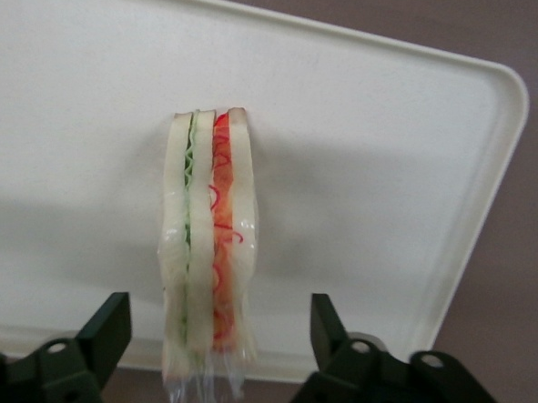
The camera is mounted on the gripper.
For alignment with the cream tray at [365, 130], how should the TCP move sideways and vertically in the tool frame, in cm? Round it.

9 right, 8 up

Advance the TCP 15 centimeters along its approach direction: would it remain short of the cream tray at [365, 130]?

no

The sandwich at [208, 239]: does the gripper go up or down in its camera picture to point straight at it?

up

